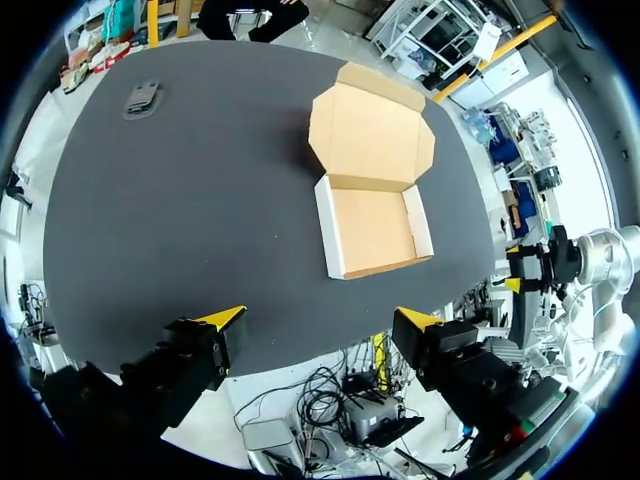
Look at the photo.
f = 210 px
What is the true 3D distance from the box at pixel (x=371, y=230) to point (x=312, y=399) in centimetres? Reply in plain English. Point (x=312, y=399) lies at a distance from the box at pixel (x=371, y=230) of about 95 centimetres.
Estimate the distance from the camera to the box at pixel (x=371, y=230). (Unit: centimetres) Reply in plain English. From the viewpoint of this photo, the box at pixel (x=371, y=230) is 35 centimetres away.
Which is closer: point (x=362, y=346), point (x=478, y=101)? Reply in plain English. Checking point (x=362, y=346) against point (x=478, y=101), the one with less depth is point (x=362, y=346).
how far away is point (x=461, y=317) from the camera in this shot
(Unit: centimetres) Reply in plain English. In camera coordinates, point (x=461, y=317) has a depth of 143 centimetres.
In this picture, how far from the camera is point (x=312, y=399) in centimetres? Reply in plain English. In this image, the depth of point (x=312, y=399) is roughly 81 centimetres.
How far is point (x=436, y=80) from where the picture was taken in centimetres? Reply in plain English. From the lens, point (x=436, y=80) is about 228 centimetres away.
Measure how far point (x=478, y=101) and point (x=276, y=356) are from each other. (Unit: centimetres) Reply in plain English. A string stretched from point (x=478, y=101) to point (x=276, y=356) would measure 496 centimetres.
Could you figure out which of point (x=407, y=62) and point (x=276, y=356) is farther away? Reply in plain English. Comparing how far point (x=407, y=62) and point (x=276, y=356) are from the camera, the farther is point (x=407, y=62).
